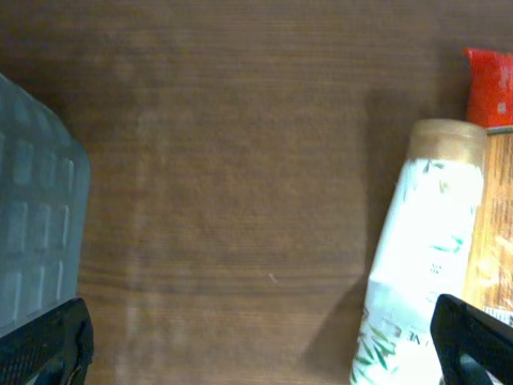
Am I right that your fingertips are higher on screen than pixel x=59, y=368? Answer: Yes.
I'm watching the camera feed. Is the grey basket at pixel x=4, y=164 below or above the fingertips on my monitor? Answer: Above.
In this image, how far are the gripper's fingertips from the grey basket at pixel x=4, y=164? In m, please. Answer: 0.154 m.
